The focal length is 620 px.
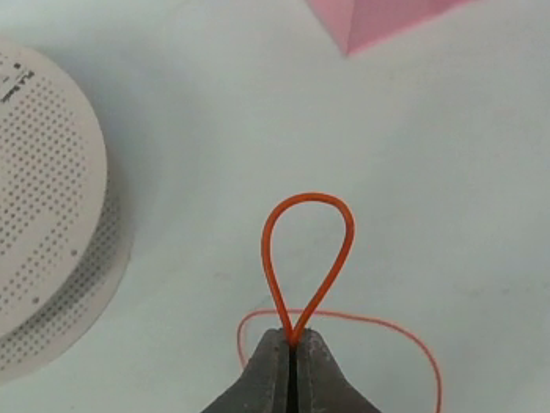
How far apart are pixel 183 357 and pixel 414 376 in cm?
13.5

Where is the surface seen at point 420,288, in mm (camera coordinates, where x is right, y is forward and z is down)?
(89, 371, 50)

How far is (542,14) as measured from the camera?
46.1 cm

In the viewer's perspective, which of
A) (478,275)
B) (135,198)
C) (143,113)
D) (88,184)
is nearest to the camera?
(88,184)

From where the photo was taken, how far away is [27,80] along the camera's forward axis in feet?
1.174

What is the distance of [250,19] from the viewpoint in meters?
0.459

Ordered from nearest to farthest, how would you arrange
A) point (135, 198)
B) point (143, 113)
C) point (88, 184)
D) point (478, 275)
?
point (88, 184) → point (478, 275) → point (135, 198) → point (143, 113)

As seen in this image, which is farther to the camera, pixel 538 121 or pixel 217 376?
pixel 538 121

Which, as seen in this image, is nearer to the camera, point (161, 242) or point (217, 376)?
point (217, 376)

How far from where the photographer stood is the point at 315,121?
42.2cm

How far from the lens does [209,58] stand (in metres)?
0.445

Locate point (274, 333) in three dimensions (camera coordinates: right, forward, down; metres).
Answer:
(0.000, 0.137, 0.029)

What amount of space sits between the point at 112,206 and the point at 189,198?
4.9 centimetres

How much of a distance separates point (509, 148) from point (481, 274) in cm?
9.4

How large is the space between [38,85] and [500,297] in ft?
0.974

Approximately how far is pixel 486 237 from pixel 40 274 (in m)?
0.262

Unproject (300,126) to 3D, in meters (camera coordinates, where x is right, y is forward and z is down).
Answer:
(0.018, 0.421, -0.053)

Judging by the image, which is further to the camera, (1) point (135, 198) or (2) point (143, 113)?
(2) point (143, 113)

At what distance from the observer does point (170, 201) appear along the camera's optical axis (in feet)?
1.304

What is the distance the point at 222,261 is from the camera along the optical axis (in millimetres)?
379

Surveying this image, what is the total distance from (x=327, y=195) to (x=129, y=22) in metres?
0.197

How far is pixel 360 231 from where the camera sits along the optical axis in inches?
15.25

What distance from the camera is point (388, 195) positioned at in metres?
0.398
